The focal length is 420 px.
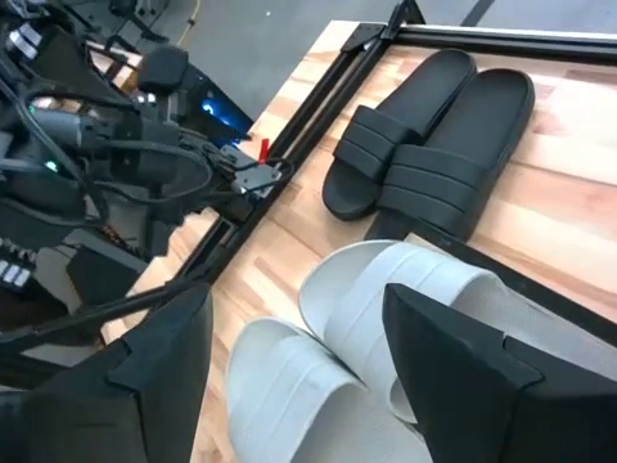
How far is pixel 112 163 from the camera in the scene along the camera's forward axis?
1.030ft

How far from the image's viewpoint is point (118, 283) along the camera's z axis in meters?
1.959

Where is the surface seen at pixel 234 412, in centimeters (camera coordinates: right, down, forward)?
(-5.4, 13.1, 30.0)

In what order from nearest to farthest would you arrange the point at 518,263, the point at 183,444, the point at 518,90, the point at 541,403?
the point at 541,403 → the point at 183,444 → the point at 518,263 → the point at 518,90

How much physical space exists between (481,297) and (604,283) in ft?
0.699

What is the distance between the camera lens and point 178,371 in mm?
73

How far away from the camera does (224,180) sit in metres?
0.601

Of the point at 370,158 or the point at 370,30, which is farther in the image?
the point at 370,30

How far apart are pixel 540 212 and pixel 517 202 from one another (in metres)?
0.026

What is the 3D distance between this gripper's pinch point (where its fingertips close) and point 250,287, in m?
0.531

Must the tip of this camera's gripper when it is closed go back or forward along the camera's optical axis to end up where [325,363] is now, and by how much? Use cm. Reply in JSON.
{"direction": "forward", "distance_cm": 16.4}

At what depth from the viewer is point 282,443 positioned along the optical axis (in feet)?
0.830

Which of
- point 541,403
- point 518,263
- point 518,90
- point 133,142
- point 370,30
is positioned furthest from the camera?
point 370,30

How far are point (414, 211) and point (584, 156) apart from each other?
0.178 metres

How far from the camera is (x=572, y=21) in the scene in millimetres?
1574

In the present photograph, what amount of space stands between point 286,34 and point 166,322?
9.805ft

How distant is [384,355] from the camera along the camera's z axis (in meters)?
0.245

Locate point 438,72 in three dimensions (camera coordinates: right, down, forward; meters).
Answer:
(0.173, -0.213, 0.576)

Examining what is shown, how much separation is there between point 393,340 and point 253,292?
1.752 feet

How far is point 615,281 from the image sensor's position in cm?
39.4

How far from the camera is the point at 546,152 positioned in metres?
0.481

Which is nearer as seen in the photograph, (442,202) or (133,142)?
(133,142)

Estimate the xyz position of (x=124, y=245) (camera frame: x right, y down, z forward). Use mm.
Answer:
(-807, 59, 1758)

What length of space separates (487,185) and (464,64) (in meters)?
0.186

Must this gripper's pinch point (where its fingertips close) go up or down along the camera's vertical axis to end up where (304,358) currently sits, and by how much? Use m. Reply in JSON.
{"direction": "down", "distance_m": 0.067}

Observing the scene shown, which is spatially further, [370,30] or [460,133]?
[370,30]

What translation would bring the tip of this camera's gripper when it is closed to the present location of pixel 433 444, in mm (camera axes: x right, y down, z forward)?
(25, 25, -24)
